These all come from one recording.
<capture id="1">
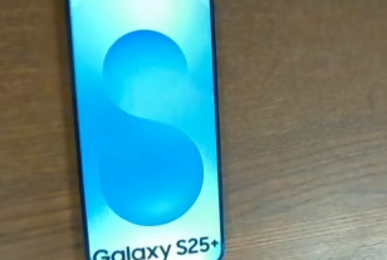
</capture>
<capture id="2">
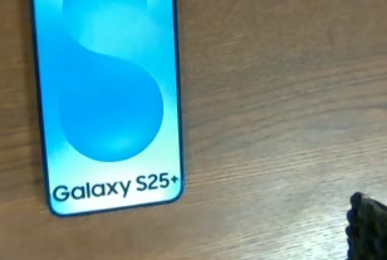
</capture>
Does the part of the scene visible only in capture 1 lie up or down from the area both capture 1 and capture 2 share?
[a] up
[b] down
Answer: [a]
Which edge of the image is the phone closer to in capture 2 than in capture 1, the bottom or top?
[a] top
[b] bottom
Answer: [a]
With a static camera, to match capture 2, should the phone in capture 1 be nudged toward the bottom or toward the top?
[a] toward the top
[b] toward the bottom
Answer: [a]
